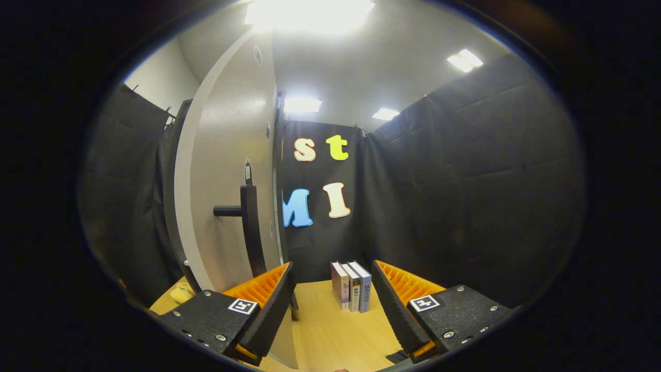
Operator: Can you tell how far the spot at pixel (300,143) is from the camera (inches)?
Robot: 15.9 inches
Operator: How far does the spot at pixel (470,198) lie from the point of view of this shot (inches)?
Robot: 7.5 inches
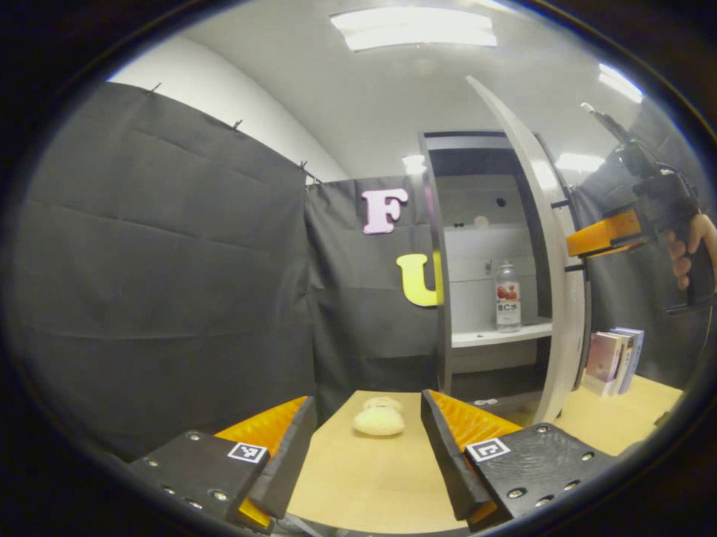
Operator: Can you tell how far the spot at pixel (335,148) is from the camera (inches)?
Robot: 115.7 inches
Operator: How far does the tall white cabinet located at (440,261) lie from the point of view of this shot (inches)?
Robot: 22.5 inches
